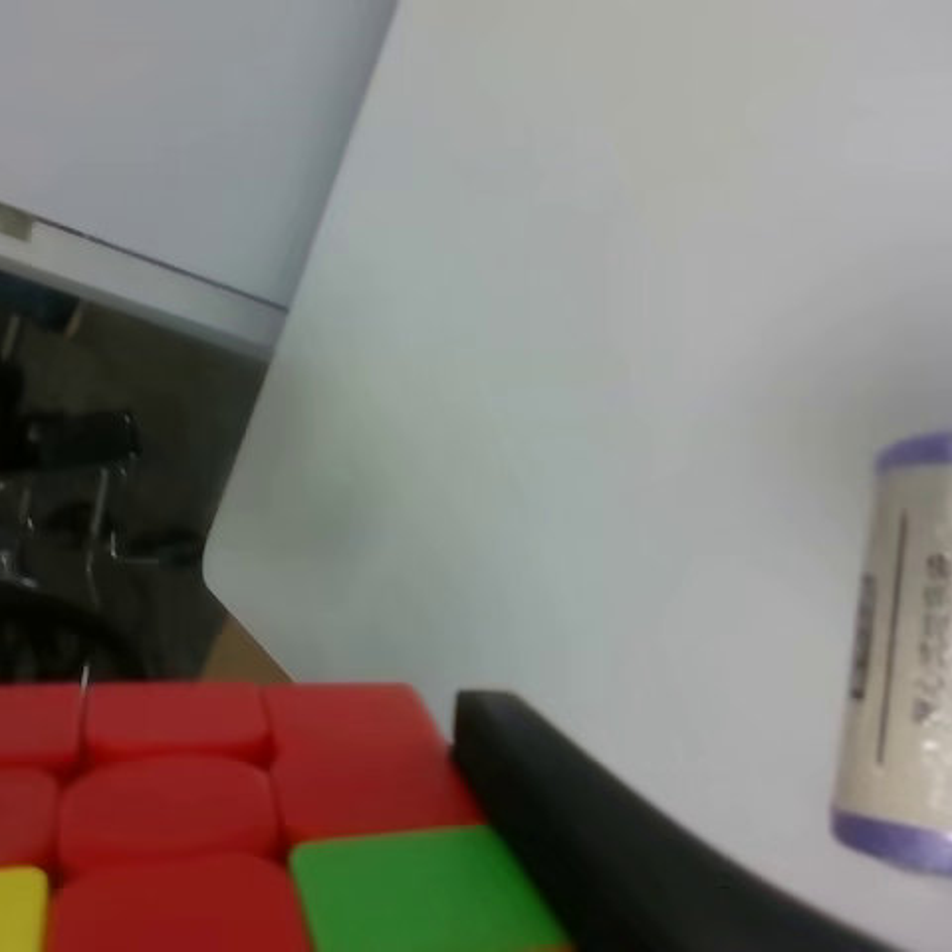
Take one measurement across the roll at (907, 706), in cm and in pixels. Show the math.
Real size ≈ 12.5 cm
Endpoints: (907, 439), (907, 869)
Size in the image = 869 − 439 = 430 px
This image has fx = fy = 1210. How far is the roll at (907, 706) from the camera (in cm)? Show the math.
Depth = focal length × real size / size in the image = 1210 × 12.5 / 430 = 35.2 cm
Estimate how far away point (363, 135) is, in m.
0.800
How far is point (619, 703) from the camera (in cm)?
48.8
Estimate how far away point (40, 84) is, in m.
0.804
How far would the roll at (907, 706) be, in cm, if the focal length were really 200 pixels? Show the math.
Depth = focal length × real size / size in the image = 200 × 12.5 / 430 = 5.8 cm
